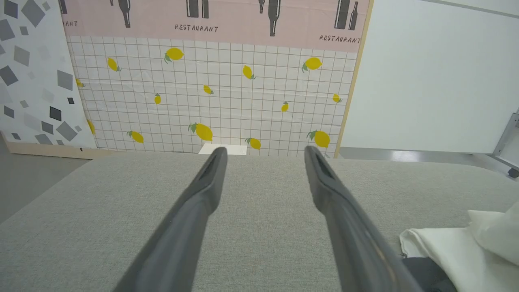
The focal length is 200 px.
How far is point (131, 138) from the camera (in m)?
1.044
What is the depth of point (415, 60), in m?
1.015
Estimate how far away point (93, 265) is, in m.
0.236
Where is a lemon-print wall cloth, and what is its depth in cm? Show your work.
Position in the image: (256, 96)
Endpoints: (80, 92), (346, 101)
Apparent size = sqrt((346 - 80)**2 + (101 - 92)**2) = 266 px
Physical size ~ 127.4 cm
Depth = focal length * physical size / apparent size = 200 * 127.4 / 266 = 95.8 cm
